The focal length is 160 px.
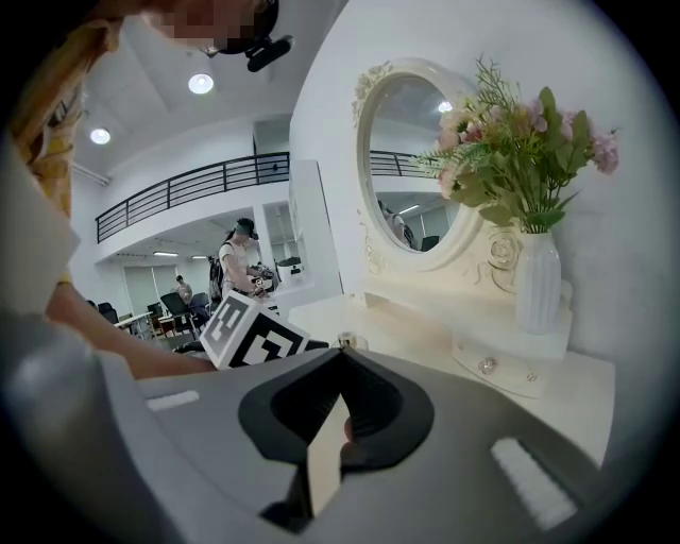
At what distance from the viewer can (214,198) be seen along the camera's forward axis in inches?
110.74

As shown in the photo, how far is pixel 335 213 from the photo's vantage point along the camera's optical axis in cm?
114.2

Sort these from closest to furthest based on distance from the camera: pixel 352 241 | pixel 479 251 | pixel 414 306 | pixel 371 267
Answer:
1. pixel 479 251
2. pixel 414 306
3. pixel 371 267
4. pixel 352 241

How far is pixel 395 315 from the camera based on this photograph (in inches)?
19.95

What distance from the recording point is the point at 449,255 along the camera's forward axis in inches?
12.56

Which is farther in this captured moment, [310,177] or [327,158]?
[310,177]

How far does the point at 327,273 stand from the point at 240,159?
3.828 metres

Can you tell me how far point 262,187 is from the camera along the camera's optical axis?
10.088 ft

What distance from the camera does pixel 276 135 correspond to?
318.9cm

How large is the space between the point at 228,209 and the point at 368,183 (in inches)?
141.21

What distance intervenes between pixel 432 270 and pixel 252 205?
12.168 ft

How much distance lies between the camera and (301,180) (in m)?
1.272

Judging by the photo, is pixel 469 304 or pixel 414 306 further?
pixel 414 306

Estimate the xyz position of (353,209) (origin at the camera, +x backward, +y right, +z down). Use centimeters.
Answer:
(-81.7, 6.0, -32.1)

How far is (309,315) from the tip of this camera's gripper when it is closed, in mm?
604

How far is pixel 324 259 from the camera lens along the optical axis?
4.492 feet

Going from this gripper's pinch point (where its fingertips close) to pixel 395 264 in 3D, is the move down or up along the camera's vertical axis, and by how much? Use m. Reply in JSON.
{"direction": "up", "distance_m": 0.075}

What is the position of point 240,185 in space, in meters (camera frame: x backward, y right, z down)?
(-3.062, -2.328, -1.951)

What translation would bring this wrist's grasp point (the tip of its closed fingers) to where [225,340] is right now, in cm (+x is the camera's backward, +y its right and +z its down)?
(-0.8, -9.4, 0.8)

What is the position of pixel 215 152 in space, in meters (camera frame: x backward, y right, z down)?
(-2.779, -3.129, -2.909)

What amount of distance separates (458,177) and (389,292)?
407 millimetres

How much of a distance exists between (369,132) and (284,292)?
4.185 ft

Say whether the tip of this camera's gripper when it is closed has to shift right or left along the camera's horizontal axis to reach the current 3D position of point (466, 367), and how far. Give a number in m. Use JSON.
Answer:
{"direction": "right", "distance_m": 0.221}

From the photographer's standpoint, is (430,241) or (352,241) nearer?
(430,241)

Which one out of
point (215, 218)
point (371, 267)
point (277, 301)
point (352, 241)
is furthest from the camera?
point (215, 218)

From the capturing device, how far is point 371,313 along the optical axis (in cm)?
55.8

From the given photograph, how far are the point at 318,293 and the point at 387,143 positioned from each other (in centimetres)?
117.6
